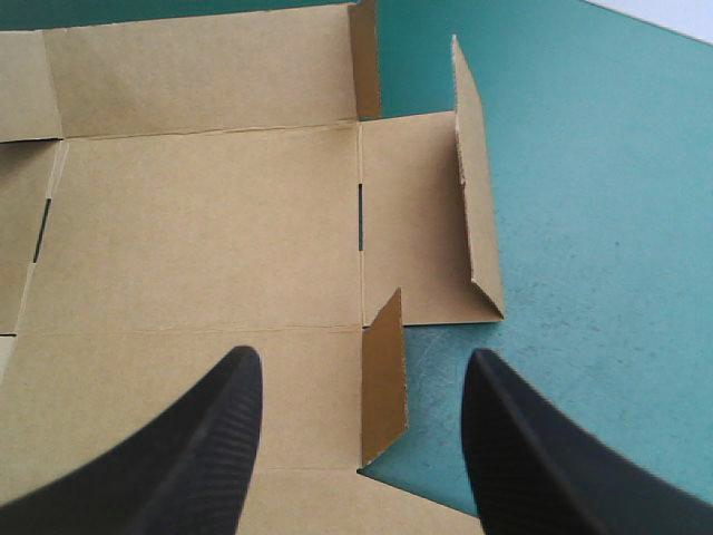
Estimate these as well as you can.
Work out how far the spot at (55, 65) is from the camera's viewpoint. Answer in cm. Reply in plain English.
Its depth is about 48 centimetres.
What is the direct line distance between the box floor at (202, 223) and the spot at (155, 469), in cm? Reply in plain English.
~41 centimetres
does the box floor at (202, 223) exceed 80 centimetres in distance from the camera
(Y/N)
N
Please report the distance between the lens and the spot at (498, 378). Answer in cm. Reply in plain English.
It's 10 centimetres away.
So how far away from us is the spot at (465, 271) in this picture, in cm? Reply in plain English.
Its depth is about 42 centimetres.
